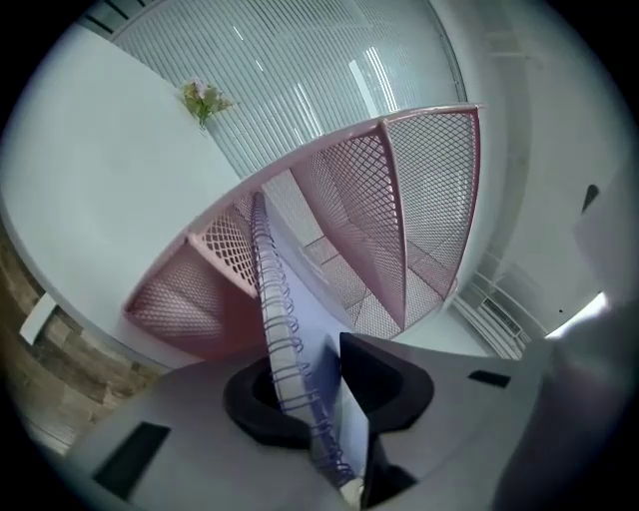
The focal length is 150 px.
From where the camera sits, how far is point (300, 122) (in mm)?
455

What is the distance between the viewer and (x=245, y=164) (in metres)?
0.483

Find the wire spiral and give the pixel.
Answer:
(285, 330)

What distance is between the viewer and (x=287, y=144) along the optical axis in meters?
0.487

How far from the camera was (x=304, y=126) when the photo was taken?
469mm

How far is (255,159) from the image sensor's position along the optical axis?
1.594ft

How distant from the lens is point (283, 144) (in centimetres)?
48.4

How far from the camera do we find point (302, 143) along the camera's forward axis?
0.500 m

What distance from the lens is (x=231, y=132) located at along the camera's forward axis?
39.9 centimetres
